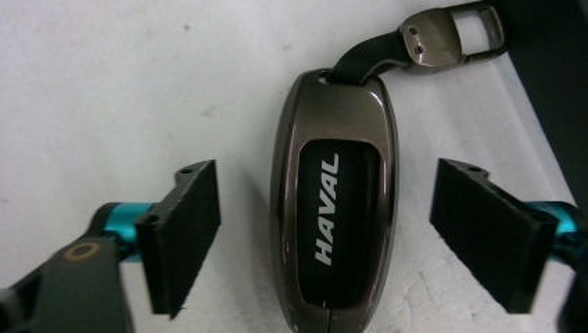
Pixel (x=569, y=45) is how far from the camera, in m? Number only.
0.092
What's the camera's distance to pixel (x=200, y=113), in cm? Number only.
11.1
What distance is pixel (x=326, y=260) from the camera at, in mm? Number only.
98
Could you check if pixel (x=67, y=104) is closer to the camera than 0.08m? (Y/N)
N
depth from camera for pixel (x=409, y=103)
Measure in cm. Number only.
11.3
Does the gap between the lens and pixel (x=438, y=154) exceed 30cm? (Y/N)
N
